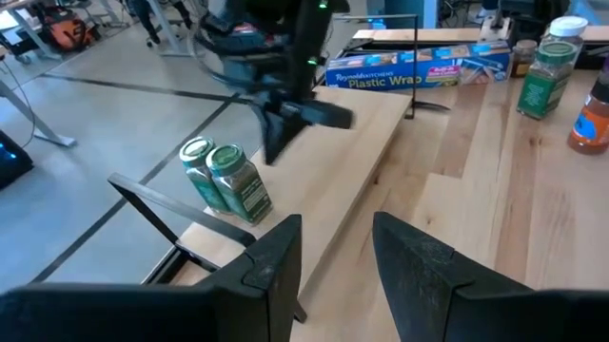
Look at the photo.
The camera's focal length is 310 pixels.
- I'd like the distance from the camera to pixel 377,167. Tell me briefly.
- 498 millimeters or so.
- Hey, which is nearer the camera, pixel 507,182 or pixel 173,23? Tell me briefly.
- Going with pixel 507,182.
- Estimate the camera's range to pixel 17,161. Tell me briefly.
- Approximately 2393 millimeters.
